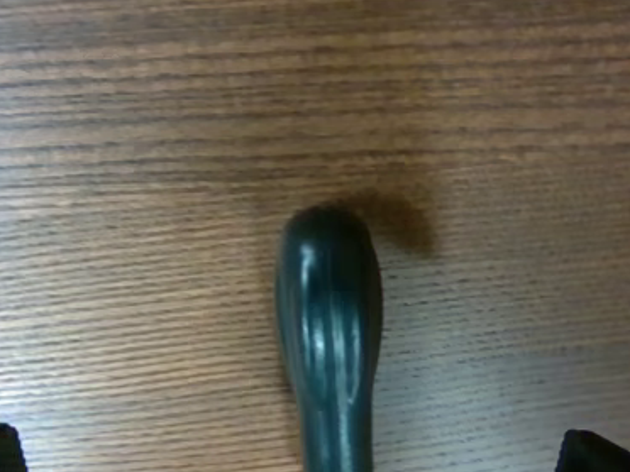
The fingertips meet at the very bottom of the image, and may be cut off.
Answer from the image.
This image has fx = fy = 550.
the screwdriver located at (x=327, y=290) height off gripper centerline, wrist view: Up 2 cm
tool tip to the screwdriver located at (x=327, y=290) along axis: 3 cm
